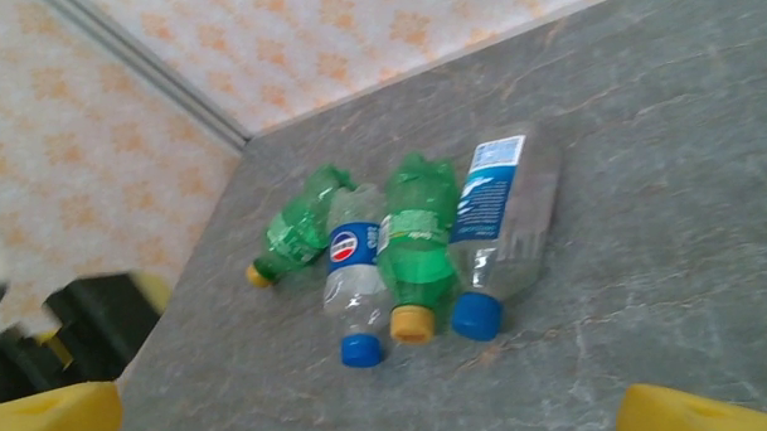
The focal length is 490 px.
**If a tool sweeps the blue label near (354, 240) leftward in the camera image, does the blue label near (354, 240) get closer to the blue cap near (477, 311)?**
No

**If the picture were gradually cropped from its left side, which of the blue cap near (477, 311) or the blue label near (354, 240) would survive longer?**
The blue cap

